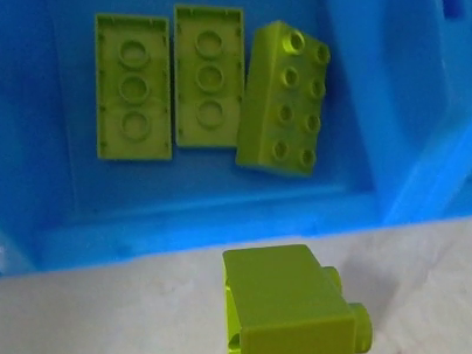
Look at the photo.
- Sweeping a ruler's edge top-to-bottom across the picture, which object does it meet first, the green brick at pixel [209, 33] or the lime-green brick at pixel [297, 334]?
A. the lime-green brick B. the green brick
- B
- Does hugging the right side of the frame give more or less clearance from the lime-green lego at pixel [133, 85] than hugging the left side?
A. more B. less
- A
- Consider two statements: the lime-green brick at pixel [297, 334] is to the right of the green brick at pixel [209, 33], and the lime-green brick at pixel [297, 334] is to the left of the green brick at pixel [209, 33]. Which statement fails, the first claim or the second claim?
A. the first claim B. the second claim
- B
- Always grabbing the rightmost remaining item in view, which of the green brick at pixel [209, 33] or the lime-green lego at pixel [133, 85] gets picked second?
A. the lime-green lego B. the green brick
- A
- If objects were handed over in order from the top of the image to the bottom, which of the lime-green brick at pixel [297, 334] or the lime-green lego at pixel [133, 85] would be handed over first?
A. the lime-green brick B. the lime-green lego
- B
